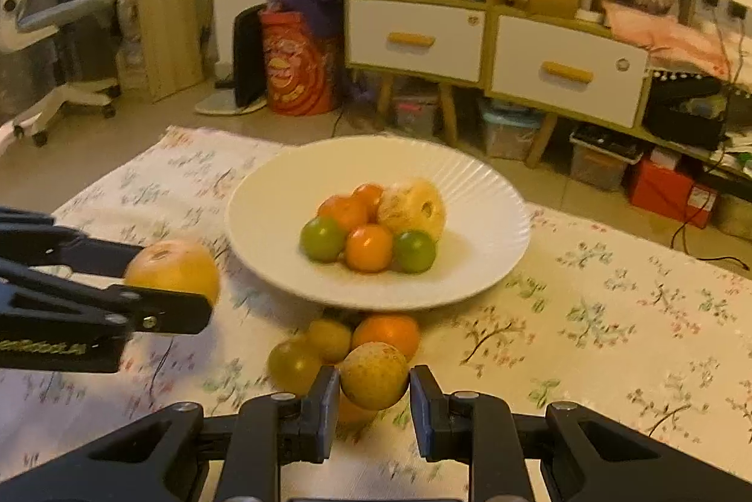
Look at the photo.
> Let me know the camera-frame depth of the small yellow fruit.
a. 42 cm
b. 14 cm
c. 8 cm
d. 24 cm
b
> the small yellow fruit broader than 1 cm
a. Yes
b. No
a
